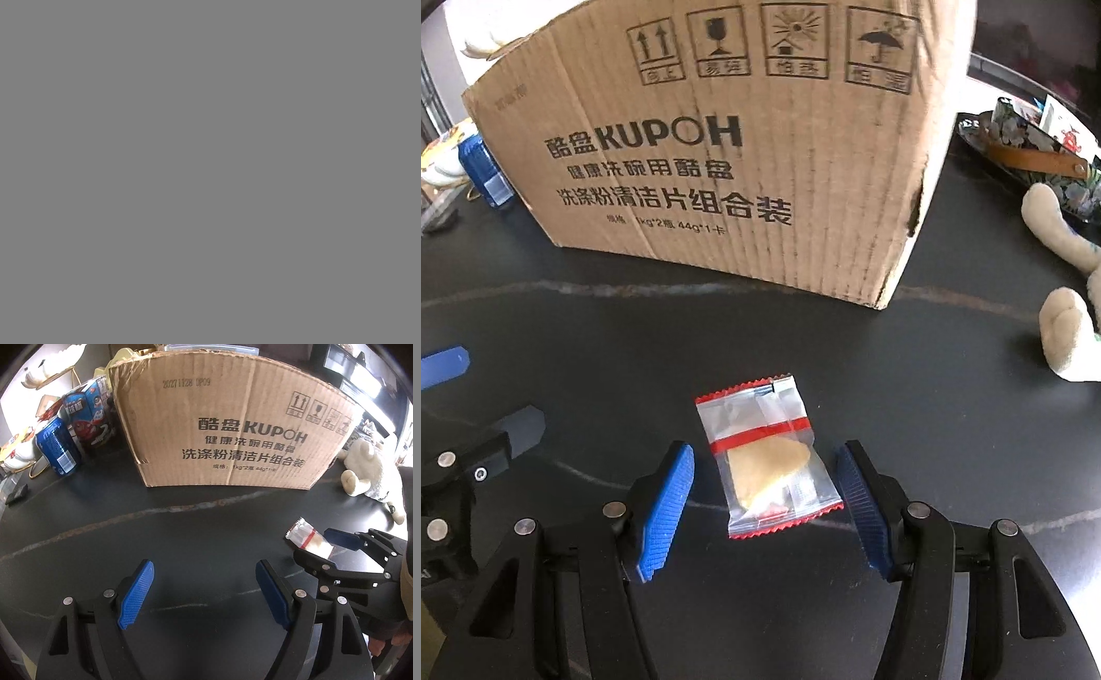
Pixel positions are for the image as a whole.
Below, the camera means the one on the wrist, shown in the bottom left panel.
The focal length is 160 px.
<question>how much further is pixel (182,578) than the box at (232,429) from the cam
[a] 5.4 cm [b] 2.5 cm [c] 1.1 cm [d] 0.5 cm</question>
<answer>[b]</answer>
<question>In three-dimensional space, how far apart are the counter at (181,541) and the box at (232,429)?
[a] 11.7 cm [b] 22.1 cm</question>
<answer>[a]</answer>
<question>i need the depth for pixel (172,607)
[a] 18.1 cm [b] 25.5 cm [c] 12.9 cm [d] 35.9 cm</question>
<answer>[c]</answer>
<question>Is it pixel (214,610) or pixel (240,477) that's farther from the camera?
[a] pixel (240,477) [b] pixel (214,610)</question>
<answer>[a]</answer>
<question>From the camera, how far is pixel (292,435)?
[a] 43.8 cm [b] 11.6 cm [c] 22.5 cm</question>
<answer>[b]</answer>
